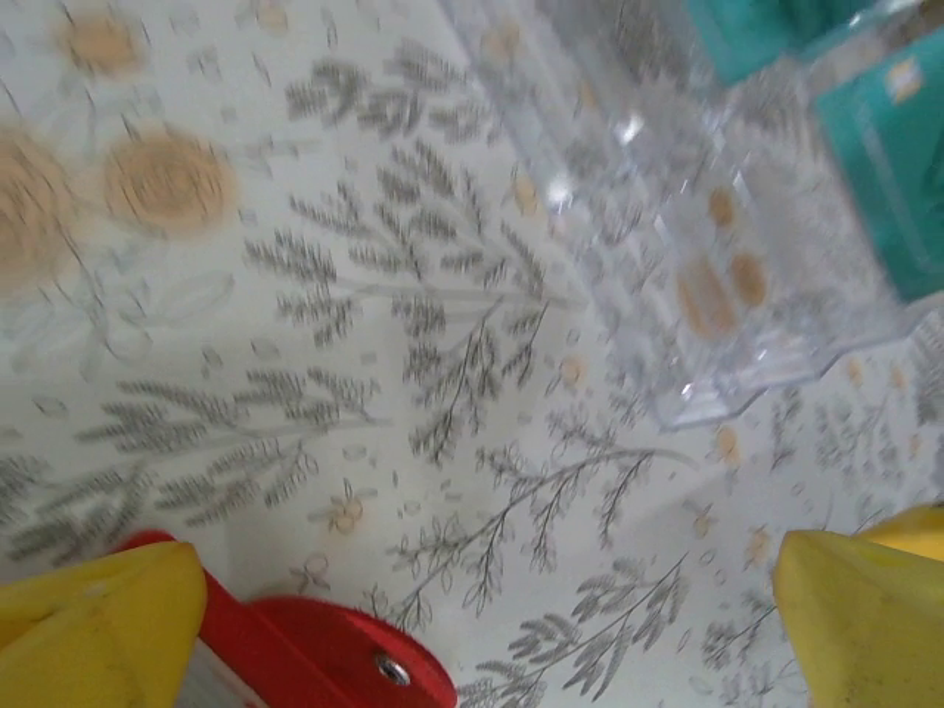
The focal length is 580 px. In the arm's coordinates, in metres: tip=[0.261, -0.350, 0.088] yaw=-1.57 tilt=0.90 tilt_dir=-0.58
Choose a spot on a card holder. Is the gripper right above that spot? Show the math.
Card holder: pixel (332, 657)
Going straight down, the gripper lands at: (330, 546)
Offset right in the picture ~ -0.004 m
Offset up in the picture ~ -0.024 m
Picture right, in the arm's axes = (cos(yaw), sin(yaw)) = (cos(-1.57), sin(-1.57)) = (0.001, -1.000)
Picture up, in the arm's axes = (-sin(yaw), cos(yaw)) = (1.000, 0.001)
Move = offset right * picture right + offset up * picture up = -0.004 * (0.001, -1.000) + (-0.024) * (1.000, 0.001) = (-0.024, 0.004) m
Target = tip + move = (0.261, -0.350) + (-0.024, 0.004) = (0.237, -0.346) m
Length of the move = sqrt((-0.024)**2 + 0.004**2) = 0.024 m
Lined up (within 0.02 m)? 0.024 >= 0.02, so no
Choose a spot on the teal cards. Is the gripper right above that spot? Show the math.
Teal cards: pixel (885, 162)
Going straight down, the gripper lands at: (330, 546)
Offset right in the picture ~ 0.171 m
Offset up in the picture ~ 0.129 m
Picture right, in the arm's axes = (cos(yaw), sin(yaw)) = (cos(-1.57), sin(-1.57)) = (0.001, -1.000)
Picture up, in the arm's axes = (-sin(yaw), cos(yaw)) = (1.000, 0.001)
Move = offset right * picture right + offset up * picture up = 0.171 * (0.001, -1.000) + 0.129 * (1.000, 0.001) = (0.129, -0.171) m
Target = tip + move = (0.261, -0.350) + (0.129, -0.171) = (0.390, -0.521) m
Length of the move = sqrt(0.129**2 + (-0.171)**2) = 0.214 m
Lined up (within 0.02 m)? 0.214 >= 0.02, so no
